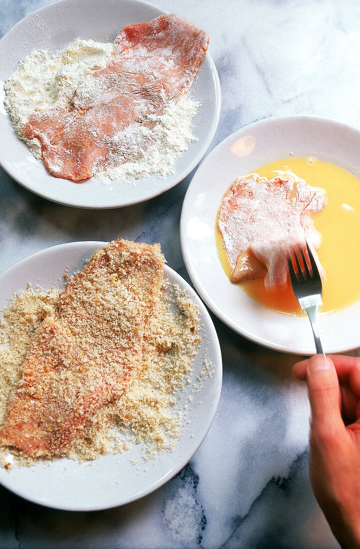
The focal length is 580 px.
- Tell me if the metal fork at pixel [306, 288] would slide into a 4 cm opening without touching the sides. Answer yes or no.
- yes
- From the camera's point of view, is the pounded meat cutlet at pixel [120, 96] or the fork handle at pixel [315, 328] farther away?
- the pounded meat cutlet
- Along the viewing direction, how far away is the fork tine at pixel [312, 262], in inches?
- 19.5 in
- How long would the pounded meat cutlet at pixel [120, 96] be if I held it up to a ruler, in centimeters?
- 19.2 cm
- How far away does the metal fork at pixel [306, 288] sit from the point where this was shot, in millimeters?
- 490 mm
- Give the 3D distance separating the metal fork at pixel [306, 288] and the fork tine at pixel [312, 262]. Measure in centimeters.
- 2.4 cm
